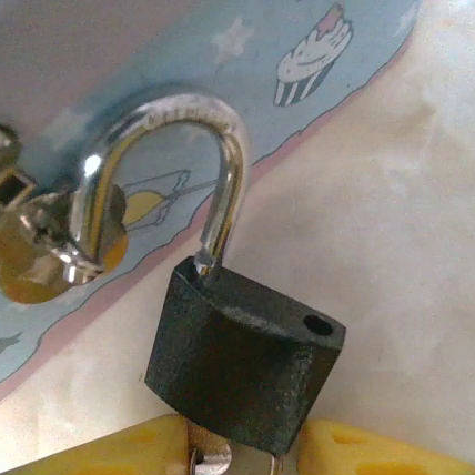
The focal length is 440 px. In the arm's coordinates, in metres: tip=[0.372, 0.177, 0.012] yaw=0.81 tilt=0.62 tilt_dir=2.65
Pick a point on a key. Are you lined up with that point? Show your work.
Key: pixel (210, 457)
Going straight down, the gripper lands at: (248, 435)
Gap right in the picture ≈ -0.007 m
Gap up in the picture ≈ -0.004 m
Picture right, in the arm's axes = (cos(yaw), sin(yaw)) = (cos(0.81), sin(0.81)) = (0.689, 0.724)
Picture up, in the arm's axes = (-sin(yaw), cos(yaw)) = (-0.724, 0.689)
Move = gap right · picture right + gap up · picture up = -0.007 · (0.689, 0.724) + (-0.004) · (-0.724, 0.689) = (-0.002, -0.008) m
Goal = tip + move = (0.372, 0.177) + (-0.002, -0.008) = (0.370, 0.169) m
Distance to move = √((-0.002)² + (-0.008)²) = 0.008 m
Lined up (within 0.02 m)? 0.008 < 0.02, so yes
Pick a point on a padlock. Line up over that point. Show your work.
Padlock: pixel (243, 355)
Going straight down, the gripper lands at: (248, 435)
Gap right in the picture ≈ 0.003 m
Gap up in the picture ≈ 0.018 m
Picture right, in the arm's axes = (cos(yaw), sin(yaw)) = (cos(0.81), sin(0.81)) = (0.689, 0.724)
Picture up, in the arm's axes = (-sin(yaw), cos(yaw)) = (-0.724, 0.689)
Move = gap right · picture right + gap up · picture up = 0.003 · (0.689, 0.724) + 0.018 · (-0.724, 0.689) = (-0.011, 0.015) m
Goal = tip + move = (0.372, 0.177) + (-0.011, 0.015) = (0.361, 0.192) m
Distance to move = √((-0.011)² + 0.015²) = 0.019 m
Lined up before moving (within 0.02 m)? 0.019 < 0.02, so yes
